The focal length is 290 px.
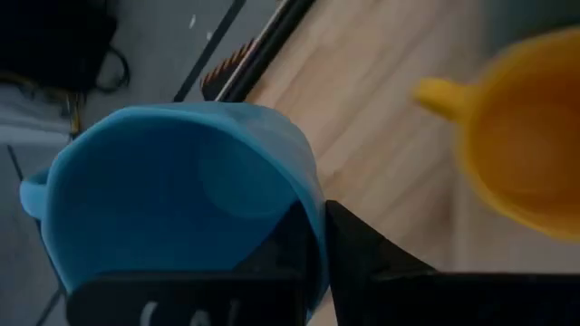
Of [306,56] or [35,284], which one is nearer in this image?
[306,56]

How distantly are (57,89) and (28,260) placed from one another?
1.391 m

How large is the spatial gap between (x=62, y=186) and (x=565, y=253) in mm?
270

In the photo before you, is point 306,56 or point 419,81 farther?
point 306,56

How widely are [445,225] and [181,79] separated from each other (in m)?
1.559

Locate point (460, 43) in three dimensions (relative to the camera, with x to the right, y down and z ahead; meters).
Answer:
(0.152, -0.111, 0.262)

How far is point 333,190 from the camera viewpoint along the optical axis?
31.1 cm

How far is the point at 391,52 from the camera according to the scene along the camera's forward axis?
29.0 cm

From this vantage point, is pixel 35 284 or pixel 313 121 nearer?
pixel 313 121

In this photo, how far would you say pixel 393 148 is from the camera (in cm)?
28.5

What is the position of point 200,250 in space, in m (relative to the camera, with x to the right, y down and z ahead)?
(-0.043, 0.039, 0.137)

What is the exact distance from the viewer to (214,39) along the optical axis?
144.5cm

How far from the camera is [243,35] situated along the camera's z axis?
1.297 metres

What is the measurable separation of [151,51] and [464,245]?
1.880m

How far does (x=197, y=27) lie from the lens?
4.946 feet

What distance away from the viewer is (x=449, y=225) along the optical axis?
25.9 centimetres

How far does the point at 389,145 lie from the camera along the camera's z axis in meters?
0.287
